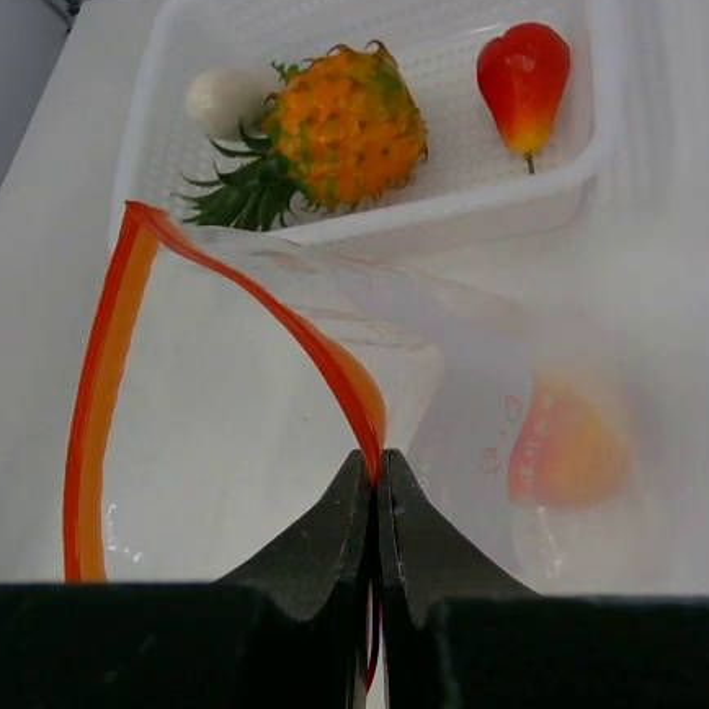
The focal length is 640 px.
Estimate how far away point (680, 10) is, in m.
0.45
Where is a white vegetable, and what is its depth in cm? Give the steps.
Location: (222, 98)
Opposite edges: (200, 126), (248, 75)
Apparent size = √((248 - 200)² + (126 - 75)²) = 70 px
True size ≈ 4.9 cm
Distance = focal length × true size / apparent size = 640 × 4.9 / 70 = 44.8 cm
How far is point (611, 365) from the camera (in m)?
0.39
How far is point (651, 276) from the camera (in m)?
0.40
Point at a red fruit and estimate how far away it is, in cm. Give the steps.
Location: (525, 66)
Opposite edges: (477, 80), (560, 105)
Apparent size = √((560 - 477)² + (105 - 80)²) = 87 px
True size ≈ 5.9 cm
Distance = focal length × true size / apparent size = 640 × 5.9 / 87 = 43.4 cm
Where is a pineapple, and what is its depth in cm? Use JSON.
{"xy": [338, 139], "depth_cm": 41.1}
